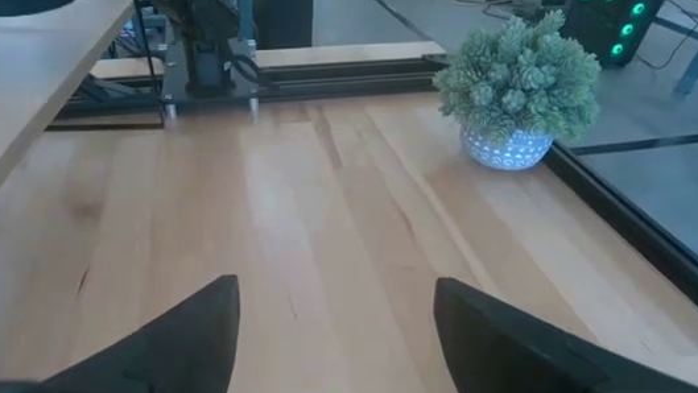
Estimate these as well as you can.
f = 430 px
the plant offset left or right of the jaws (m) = right: 0.186
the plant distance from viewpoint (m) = 0.392
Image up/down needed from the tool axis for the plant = up
